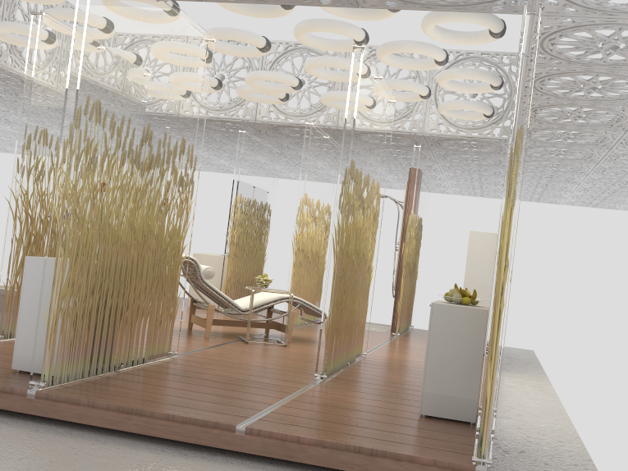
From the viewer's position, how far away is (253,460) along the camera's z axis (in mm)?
3801

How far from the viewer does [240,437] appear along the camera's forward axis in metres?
3.78

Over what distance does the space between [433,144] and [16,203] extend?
6469 millimetres

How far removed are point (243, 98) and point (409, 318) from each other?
157 inches

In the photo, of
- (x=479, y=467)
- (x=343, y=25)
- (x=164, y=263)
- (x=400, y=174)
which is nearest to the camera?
(x=479, y=467)

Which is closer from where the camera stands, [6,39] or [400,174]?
[6,39]

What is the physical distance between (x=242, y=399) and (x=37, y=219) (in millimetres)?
2602

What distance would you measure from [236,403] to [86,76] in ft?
6.93

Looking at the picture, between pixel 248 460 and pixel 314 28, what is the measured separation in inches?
167

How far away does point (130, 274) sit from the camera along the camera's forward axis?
5.02 m

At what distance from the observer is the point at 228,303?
7.46m

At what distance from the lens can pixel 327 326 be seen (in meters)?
5.63

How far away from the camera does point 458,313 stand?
4.56 m

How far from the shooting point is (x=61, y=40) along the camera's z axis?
6.08 m

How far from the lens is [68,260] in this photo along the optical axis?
4287 mm

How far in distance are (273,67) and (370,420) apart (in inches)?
289

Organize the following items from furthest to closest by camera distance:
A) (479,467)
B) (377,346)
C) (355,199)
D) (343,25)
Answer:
(377,346), (343,25), (355,199), (479,467)

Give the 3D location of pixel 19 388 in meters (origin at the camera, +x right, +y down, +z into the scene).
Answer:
(-1.66, 0.87, 4.16)

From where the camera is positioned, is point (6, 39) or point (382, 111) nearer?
point (382, 111)

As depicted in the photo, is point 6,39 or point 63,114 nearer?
point 63,114

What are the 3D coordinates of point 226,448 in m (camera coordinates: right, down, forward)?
(-0.46, 1.11, 3.79)

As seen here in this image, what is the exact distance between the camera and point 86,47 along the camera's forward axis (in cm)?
424

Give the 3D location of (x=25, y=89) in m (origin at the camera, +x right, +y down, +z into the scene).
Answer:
(-2.26, -1.14, 5.82)
